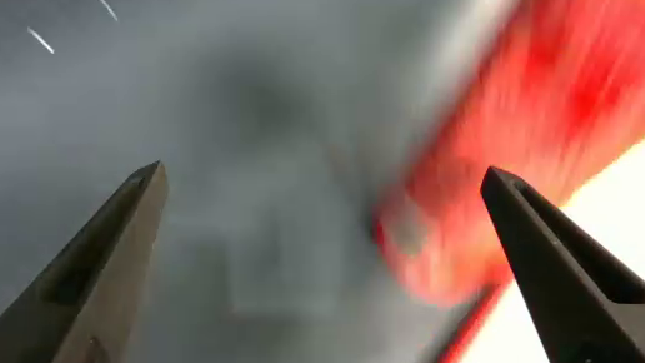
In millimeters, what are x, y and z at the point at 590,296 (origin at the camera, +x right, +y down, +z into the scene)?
(55, 23, 86)

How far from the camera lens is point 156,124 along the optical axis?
0.25m

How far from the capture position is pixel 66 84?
0.823 ft

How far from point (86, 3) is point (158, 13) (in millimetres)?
49

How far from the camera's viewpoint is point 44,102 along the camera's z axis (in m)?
0.24

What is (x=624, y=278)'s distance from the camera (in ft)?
0.30

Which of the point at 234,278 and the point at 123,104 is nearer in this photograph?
the point at 234,278

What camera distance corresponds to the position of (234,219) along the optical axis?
0.23 meters

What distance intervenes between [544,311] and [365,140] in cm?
18.4

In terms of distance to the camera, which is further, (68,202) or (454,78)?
(454,78)

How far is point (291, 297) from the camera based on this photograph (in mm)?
208

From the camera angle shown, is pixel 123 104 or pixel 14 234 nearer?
pixel 14 234

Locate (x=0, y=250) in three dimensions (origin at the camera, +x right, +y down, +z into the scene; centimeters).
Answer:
(-16.3, 3.5, 19.3)

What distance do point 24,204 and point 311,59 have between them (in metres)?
0.21

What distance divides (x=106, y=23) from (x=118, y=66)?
0.04m

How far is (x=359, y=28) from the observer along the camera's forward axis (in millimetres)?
339

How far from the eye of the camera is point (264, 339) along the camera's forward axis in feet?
0.64

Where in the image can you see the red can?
[460,214]
